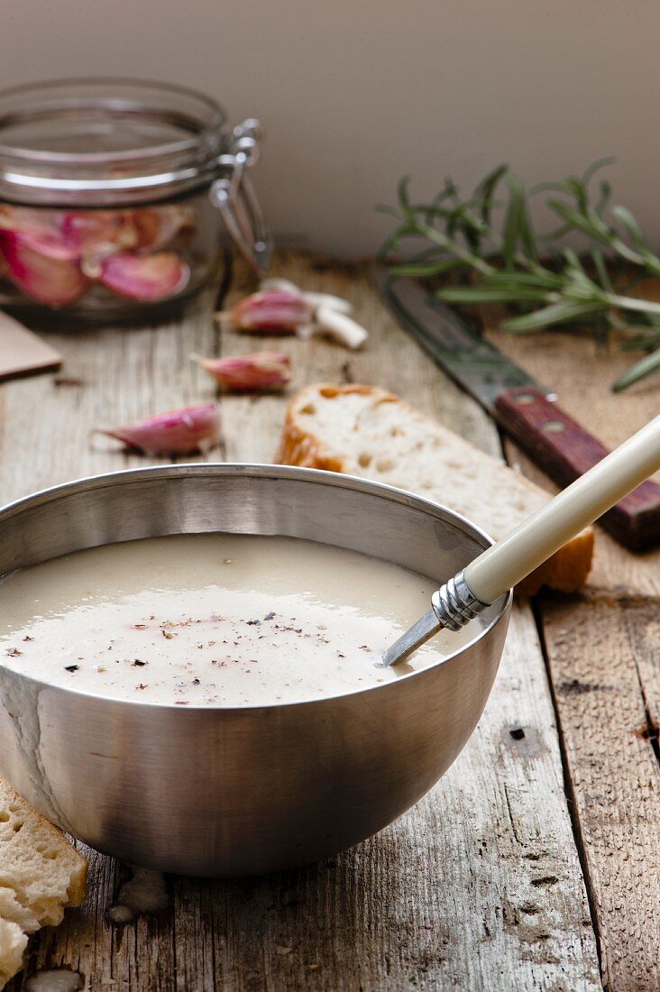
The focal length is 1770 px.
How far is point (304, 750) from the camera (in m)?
0.388
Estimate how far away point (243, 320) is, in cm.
70.7
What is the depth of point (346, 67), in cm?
76.6
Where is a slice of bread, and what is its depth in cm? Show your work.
Location: (421, 467)
Endpoints: (293, 399), (591, 556)
Apparent span = √((591 − 293)² + (556 − 399)²) = 337 px
Physical span ≈ 11.1 cm
Depth = focal length × physical span ÷ apparent span = 1770 × 11.1 ÷ 337 = 58.3 cm
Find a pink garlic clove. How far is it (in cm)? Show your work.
Location: (173, 432)
Endpoints: (98, 433), (220, 426)
Apparent span = √((220 − 98)² + (433 − 426)²) = 122 px
Physical span ≈ 4.2 cm
Depth = focal length × physical span ÷ apparent span = 1770 × 4.2 ÷ 122 = 60.9 cm
